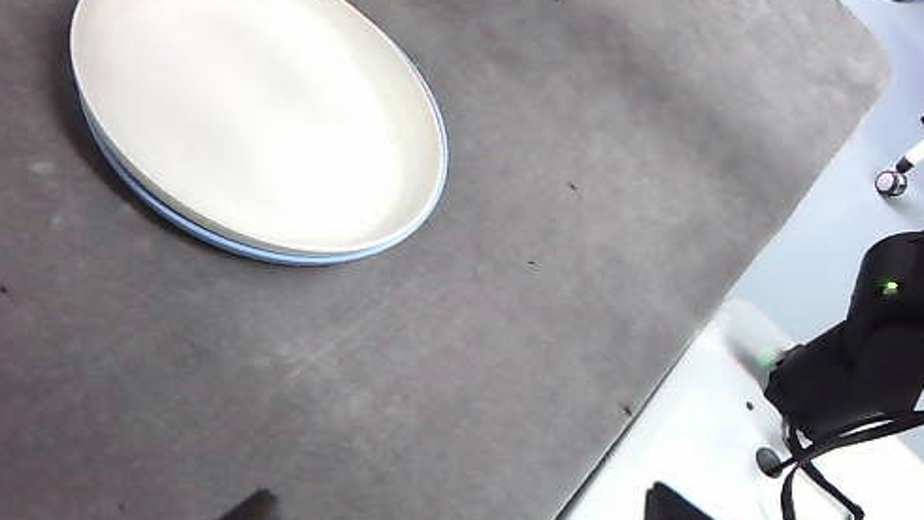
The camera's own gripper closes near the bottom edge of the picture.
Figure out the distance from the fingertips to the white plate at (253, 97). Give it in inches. Roughly 16.3 in
